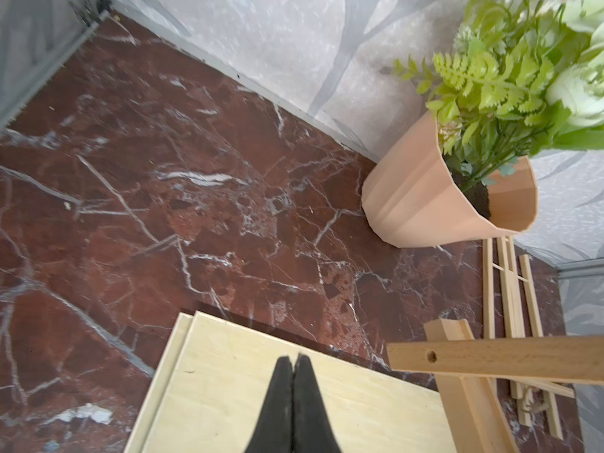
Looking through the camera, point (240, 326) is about 32cm away.
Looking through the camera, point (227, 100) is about 42cm away.
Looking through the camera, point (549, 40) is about 22cm away.
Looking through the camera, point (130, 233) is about 31cm away.
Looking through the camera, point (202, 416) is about 29cm away.
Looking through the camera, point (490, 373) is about 15cm away.
